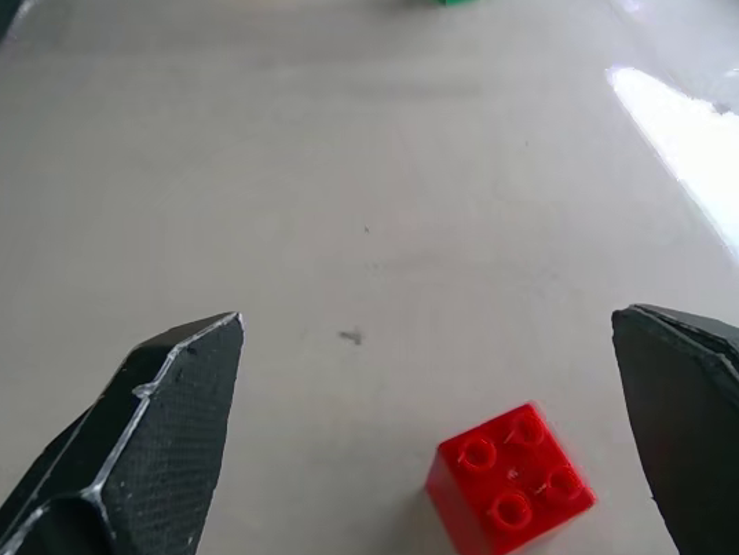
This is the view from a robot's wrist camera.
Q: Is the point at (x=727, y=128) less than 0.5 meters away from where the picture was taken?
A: yes
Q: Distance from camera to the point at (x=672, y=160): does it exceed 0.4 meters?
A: no
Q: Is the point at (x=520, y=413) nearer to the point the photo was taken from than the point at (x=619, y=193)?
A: yes
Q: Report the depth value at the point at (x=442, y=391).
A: 0.179 meters
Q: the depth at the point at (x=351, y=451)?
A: 0.165 meters
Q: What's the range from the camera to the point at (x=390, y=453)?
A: 0.165 meters
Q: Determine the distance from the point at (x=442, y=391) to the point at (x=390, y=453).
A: 0.027 meters
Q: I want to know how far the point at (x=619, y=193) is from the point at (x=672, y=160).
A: 0.041 meters
